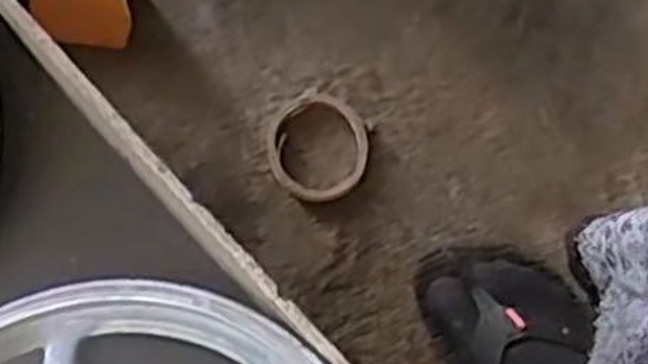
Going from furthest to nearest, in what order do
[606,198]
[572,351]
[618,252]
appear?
[606,198]
[572,351]
[618,252]

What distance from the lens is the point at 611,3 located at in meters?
0.80

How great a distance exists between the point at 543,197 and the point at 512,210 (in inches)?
1.05

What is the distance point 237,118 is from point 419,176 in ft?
0.52

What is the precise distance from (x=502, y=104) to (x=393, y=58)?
0.323ft

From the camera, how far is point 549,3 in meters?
0.80

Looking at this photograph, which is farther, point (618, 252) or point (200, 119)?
point (200, 119)

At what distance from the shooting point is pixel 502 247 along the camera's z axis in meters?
0.72

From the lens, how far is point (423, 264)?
73.1 centimetres

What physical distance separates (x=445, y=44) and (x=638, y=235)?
337mm

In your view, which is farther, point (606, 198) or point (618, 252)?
point (606, 198)

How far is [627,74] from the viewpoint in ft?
2.54

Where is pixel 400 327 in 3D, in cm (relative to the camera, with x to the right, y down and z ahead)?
(6.0, 11.5, 72.1)

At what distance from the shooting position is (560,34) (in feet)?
2.59

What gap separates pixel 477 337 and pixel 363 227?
13.4cm

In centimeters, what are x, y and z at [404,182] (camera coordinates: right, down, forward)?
(6.6, 0.1, 75.7)

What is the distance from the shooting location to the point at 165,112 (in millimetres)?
783

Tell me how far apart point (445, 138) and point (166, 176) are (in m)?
0.25

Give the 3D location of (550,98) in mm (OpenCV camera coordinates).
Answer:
(187, -68, 774)

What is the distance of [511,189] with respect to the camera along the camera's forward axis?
748 mm

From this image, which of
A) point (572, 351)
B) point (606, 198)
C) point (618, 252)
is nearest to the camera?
point (618, 252)

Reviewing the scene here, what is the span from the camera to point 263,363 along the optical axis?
621 millimetres

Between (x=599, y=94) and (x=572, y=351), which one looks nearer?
(x=572, y=351)
